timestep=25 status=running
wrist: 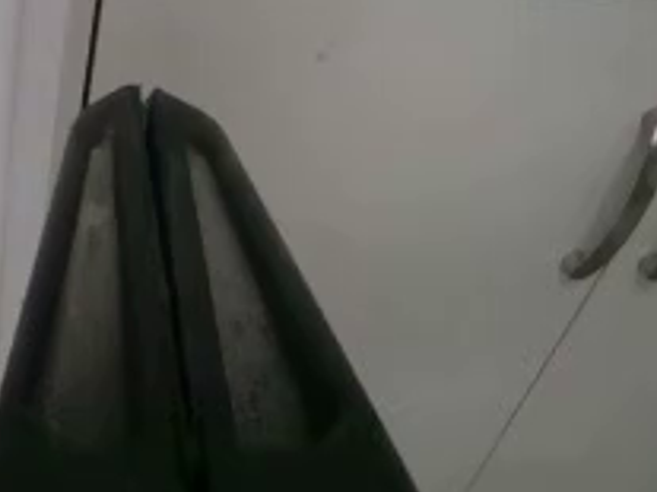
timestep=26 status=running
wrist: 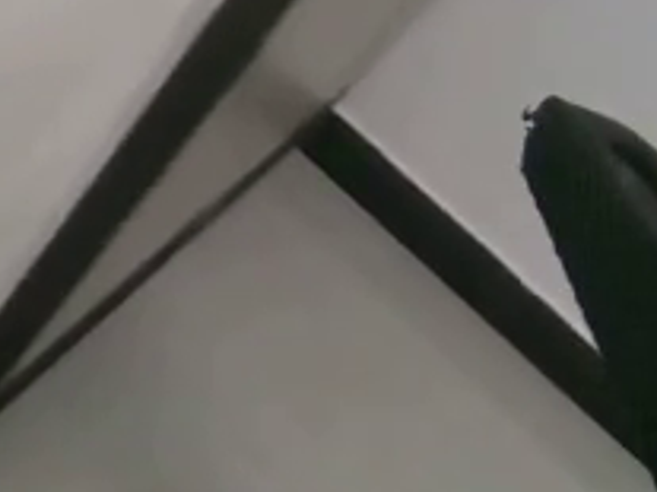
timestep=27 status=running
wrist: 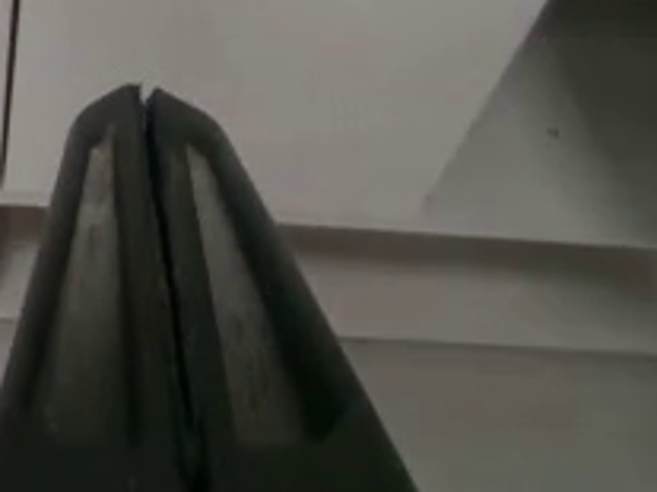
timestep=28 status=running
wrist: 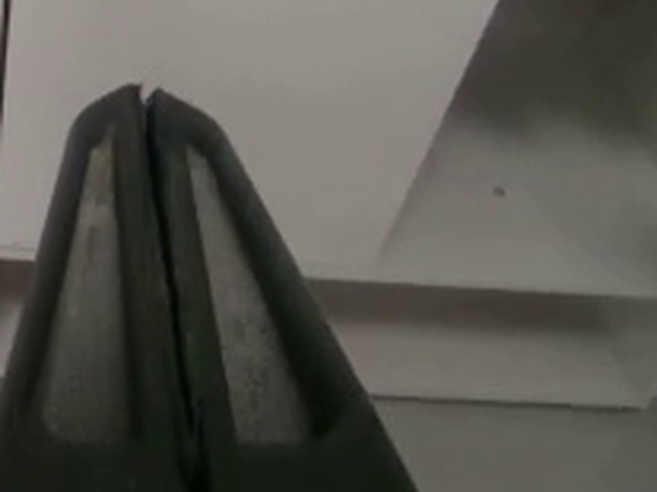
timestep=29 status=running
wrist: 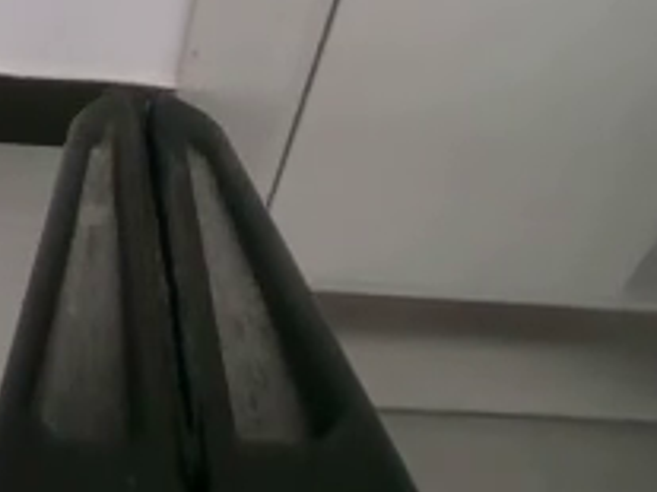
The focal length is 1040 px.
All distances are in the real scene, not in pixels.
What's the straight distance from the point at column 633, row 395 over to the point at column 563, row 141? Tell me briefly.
Best guess: 35.2 cm.

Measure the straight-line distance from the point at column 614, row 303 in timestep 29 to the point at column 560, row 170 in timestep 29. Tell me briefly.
Estimated: 16.2 cm.

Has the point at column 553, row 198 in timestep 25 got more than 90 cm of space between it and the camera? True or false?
False.

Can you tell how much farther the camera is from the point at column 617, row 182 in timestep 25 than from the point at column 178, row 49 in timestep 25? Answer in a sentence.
My estimate is 12.1 cm.

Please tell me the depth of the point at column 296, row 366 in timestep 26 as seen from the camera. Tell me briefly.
Maybe 114.5 cm.

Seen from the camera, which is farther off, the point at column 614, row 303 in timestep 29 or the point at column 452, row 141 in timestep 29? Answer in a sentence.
The point at column 614, row 303 in timestep 29 is deeper.

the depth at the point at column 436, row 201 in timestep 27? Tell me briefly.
69.5 cm, roughly.

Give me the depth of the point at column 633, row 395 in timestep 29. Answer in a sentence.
The depth is 94.1 cm.

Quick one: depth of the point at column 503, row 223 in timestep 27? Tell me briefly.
Approximately 70.7 cm.

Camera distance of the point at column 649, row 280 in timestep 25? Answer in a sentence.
It's roughly 56.2 cm from the lens.

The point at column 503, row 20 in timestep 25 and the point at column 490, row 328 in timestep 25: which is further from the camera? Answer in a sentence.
The point at column 490, row 328 in timestep 25 is further away.

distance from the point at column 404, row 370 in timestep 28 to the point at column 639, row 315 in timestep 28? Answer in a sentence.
It's about 19.6 cm.

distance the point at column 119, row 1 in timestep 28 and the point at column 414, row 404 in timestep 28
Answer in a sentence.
It's about 47.0 cm.

